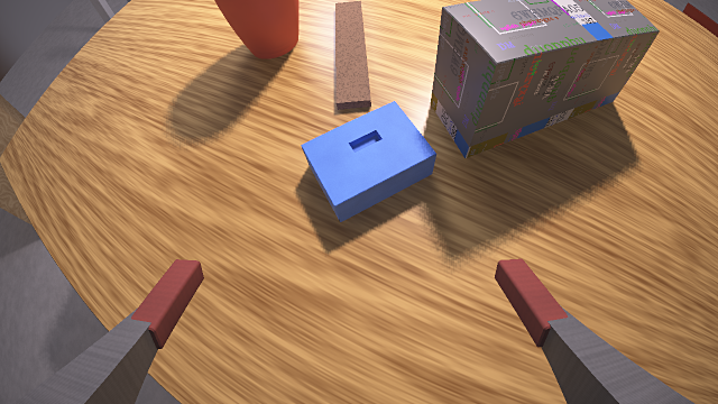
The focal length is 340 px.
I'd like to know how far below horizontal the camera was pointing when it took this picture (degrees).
65
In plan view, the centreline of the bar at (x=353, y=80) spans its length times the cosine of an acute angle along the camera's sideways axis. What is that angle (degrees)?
87
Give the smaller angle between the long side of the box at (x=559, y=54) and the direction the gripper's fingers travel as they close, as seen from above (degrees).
20
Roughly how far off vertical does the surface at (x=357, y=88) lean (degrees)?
90
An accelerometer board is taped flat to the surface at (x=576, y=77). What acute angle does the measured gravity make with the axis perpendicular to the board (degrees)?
90
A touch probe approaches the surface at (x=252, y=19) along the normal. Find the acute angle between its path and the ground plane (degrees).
8
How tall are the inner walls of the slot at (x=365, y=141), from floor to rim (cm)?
0.7
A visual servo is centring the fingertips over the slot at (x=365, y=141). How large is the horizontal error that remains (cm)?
13.2
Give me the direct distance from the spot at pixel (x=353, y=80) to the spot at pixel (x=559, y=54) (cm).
20.0
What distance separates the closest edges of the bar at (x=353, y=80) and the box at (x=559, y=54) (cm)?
5.9
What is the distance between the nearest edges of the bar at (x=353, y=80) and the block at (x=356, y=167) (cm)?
3.0
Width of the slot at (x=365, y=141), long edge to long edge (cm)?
1.1
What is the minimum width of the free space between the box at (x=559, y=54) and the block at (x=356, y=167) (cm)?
3.5
